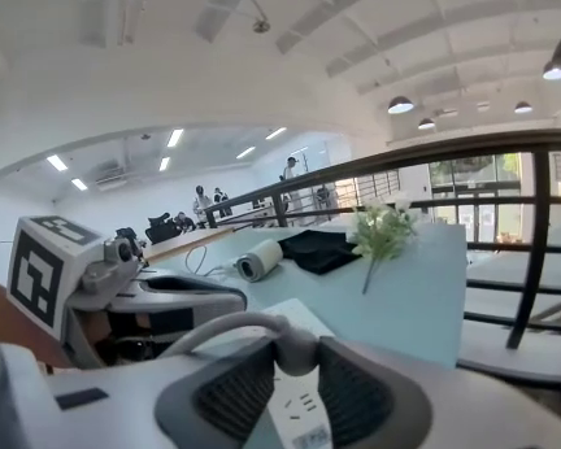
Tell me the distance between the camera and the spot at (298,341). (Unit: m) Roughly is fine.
The distance between the lens and the spot at (298,341) is 0.1 meters.

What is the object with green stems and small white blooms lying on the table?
It is a bunch of white flowers.

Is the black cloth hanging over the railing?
No, it's on the table.

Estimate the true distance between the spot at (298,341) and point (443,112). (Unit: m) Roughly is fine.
As the crow flies, the spot at (298,341) to point (443,112) is 7.6 meters.

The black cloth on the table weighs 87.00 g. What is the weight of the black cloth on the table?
87.00 g

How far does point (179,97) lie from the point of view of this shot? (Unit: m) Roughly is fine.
Looking through the camera, point (179,97) is about 2.2 meters away.

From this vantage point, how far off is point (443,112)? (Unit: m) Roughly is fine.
The distance from the camera to point (443,112) is 4.5 meters.

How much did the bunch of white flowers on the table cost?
Can't tell from the photo.

